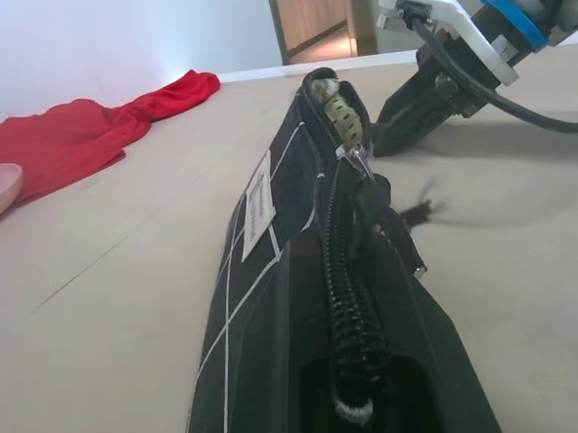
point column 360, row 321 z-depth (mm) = 62
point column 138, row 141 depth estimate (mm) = 584
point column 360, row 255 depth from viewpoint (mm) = 72
